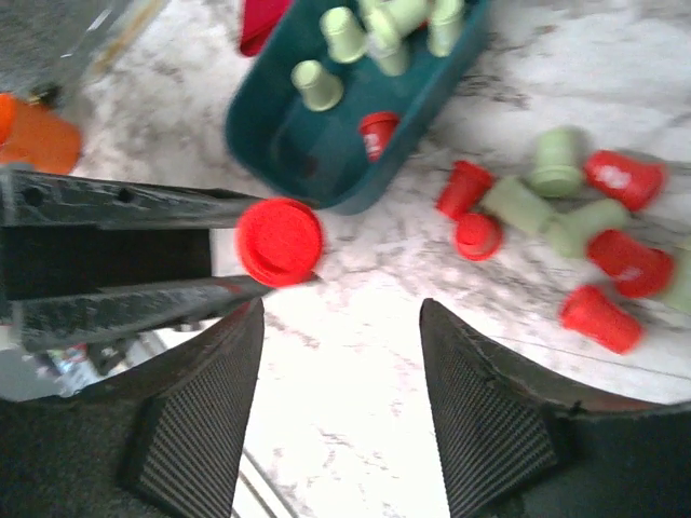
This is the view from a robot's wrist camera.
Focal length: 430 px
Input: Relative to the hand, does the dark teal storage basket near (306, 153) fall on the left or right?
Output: Left.
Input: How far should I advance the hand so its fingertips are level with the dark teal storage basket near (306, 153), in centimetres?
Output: 26.1 centimetres.
